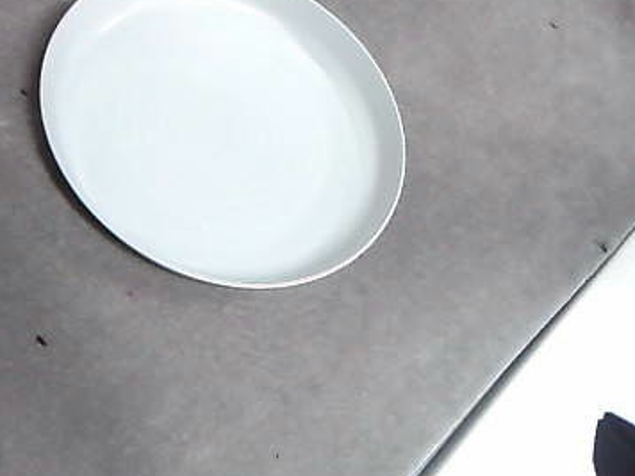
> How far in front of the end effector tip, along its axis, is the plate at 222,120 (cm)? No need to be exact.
31 centimetres in the pointing direction.
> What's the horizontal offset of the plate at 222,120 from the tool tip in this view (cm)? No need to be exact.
From here, 4 centimetres left.
